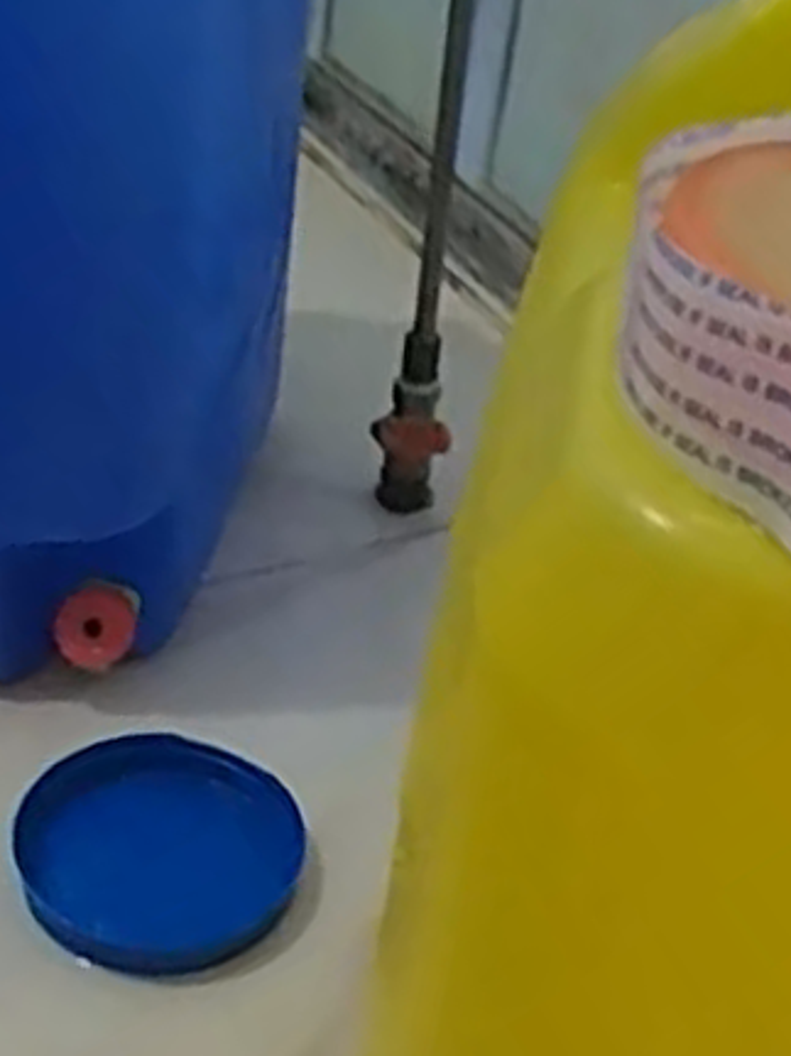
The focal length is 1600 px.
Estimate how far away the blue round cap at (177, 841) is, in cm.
70.5
